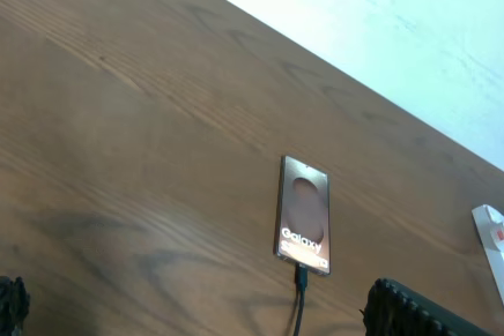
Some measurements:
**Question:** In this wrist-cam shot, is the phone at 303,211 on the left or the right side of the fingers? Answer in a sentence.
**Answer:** To bring the tool in line with the phone at 303,211, nudge it right.

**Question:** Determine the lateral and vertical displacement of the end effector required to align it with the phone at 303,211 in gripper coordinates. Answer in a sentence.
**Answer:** The sideways and vertical offset from the gripper's axis to the phone at 303,211 is 14.0 cm right and 20.0 cm down.

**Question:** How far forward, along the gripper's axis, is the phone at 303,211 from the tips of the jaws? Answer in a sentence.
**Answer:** Projected onto the approach axis, the distance from the fingertips to the phone at 303,211 comes to 35.0 cm.

